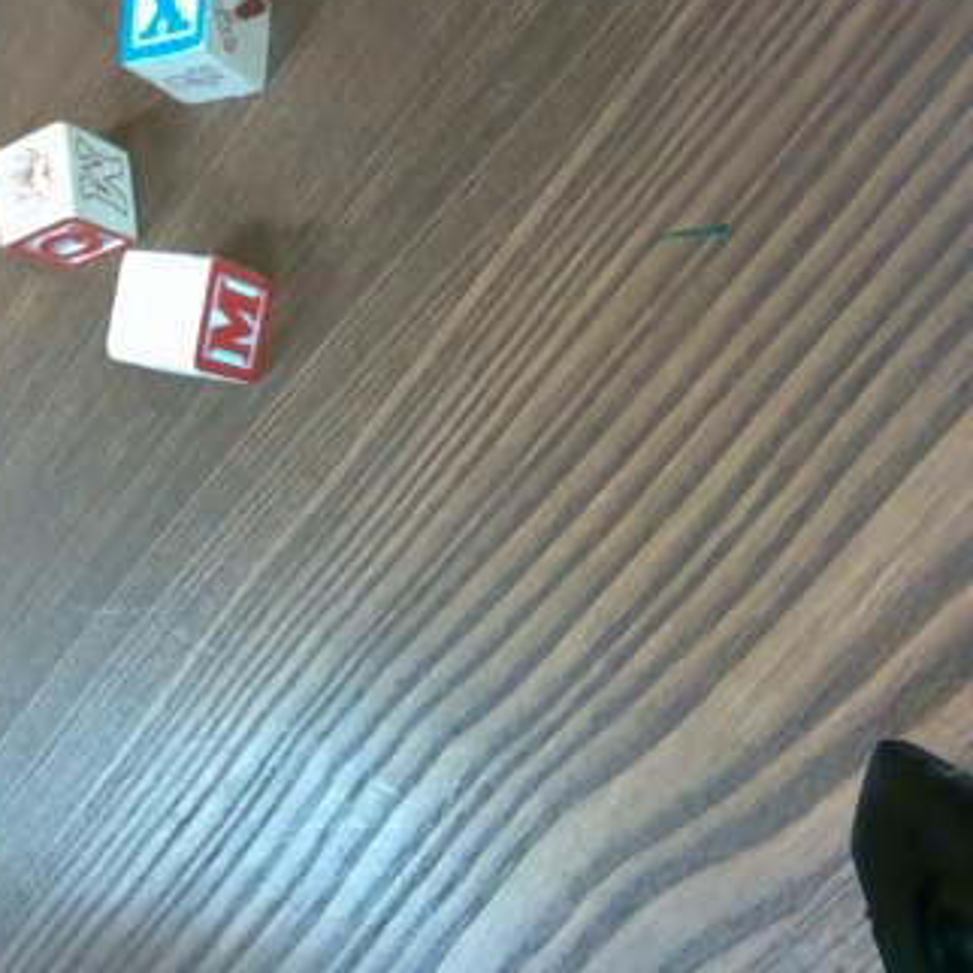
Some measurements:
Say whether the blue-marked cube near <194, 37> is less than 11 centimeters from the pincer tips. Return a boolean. False
